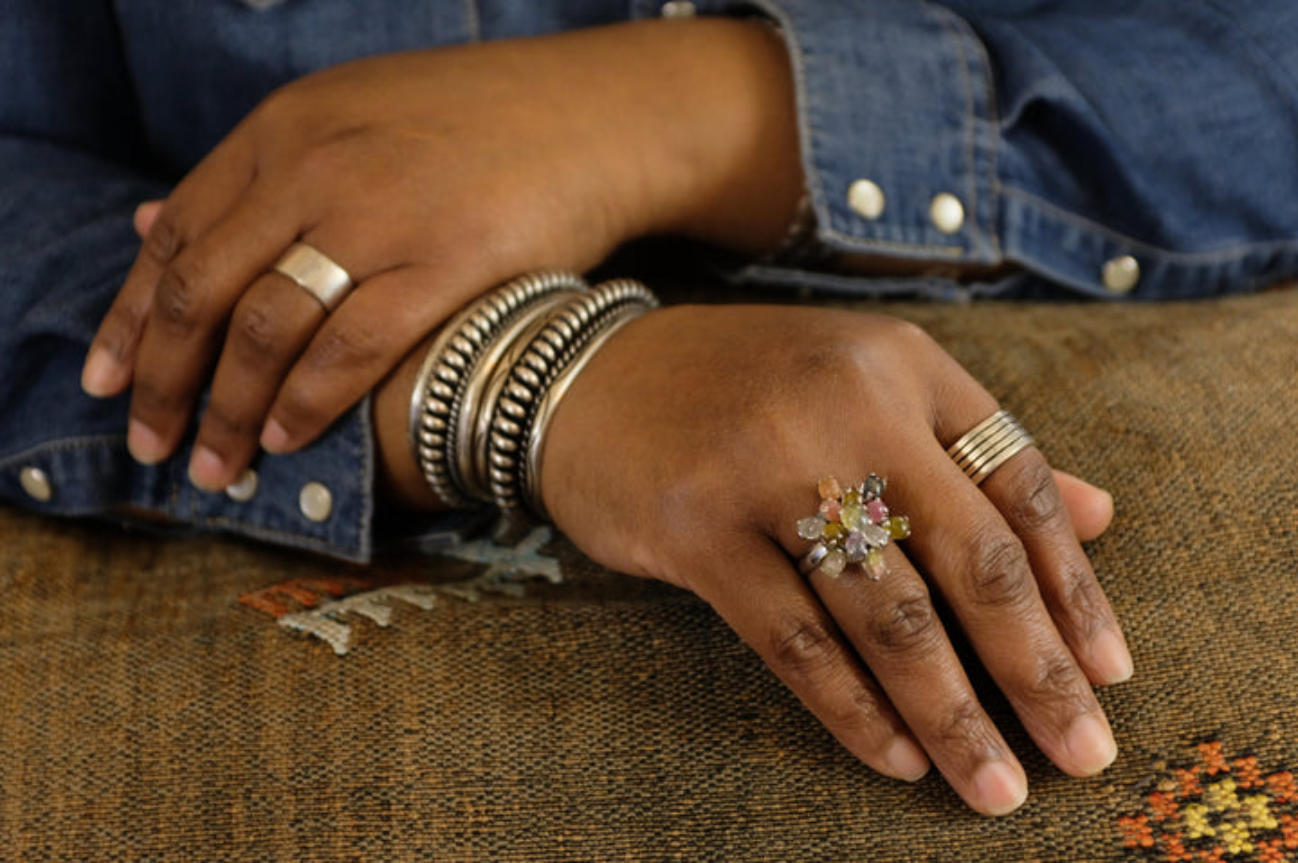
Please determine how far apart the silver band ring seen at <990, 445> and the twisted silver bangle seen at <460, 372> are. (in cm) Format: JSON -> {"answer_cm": 15.1}
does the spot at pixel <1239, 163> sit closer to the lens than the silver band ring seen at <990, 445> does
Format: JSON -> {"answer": false}
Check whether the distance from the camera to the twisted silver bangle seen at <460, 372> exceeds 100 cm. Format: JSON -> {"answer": false}
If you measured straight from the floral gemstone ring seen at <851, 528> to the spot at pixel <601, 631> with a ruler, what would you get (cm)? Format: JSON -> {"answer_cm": 8.6}
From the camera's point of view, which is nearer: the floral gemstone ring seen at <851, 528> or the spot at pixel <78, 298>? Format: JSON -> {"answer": "floral gemstone ring seen at <851, 528>"}
